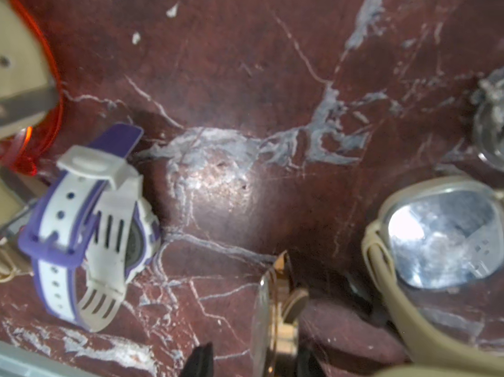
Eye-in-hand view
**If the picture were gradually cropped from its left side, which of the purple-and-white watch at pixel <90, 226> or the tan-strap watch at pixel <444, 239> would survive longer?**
the tan-strap watch

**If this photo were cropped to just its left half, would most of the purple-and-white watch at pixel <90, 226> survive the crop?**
yes

